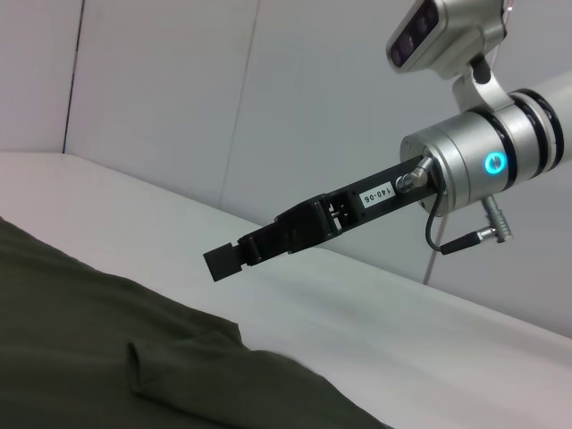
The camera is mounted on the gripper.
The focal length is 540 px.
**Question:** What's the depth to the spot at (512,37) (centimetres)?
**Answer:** 73.2 centimetres

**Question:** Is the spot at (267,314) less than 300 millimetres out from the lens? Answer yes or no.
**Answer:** No

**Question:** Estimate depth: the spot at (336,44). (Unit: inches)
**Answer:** 33.8 inches

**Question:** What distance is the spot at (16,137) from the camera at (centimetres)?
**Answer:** 104.5 centimetres

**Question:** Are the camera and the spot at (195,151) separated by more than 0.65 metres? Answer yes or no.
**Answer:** Yes

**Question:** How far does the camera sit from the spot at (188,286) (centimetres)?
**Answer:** 59.2 centimetres

